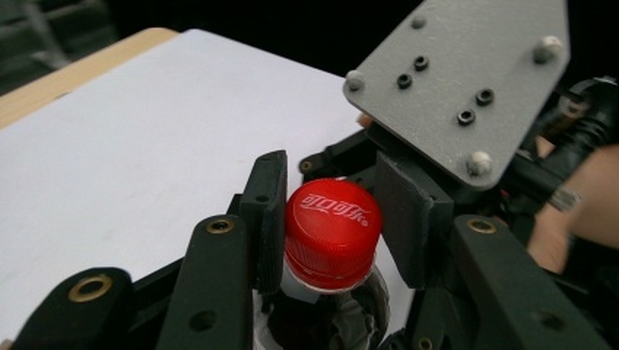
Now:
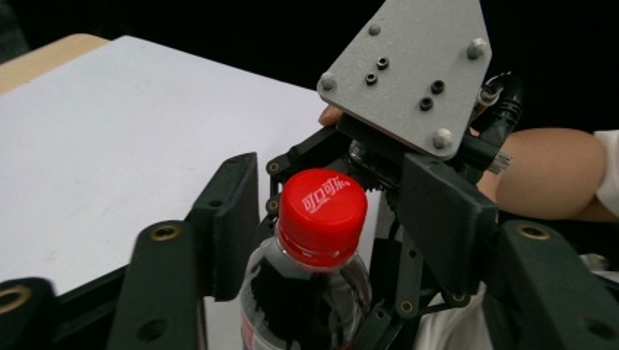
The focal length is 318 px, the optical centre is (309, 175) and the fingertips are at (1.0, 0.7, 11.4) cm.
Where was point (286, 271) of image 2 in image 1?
[290, 291]
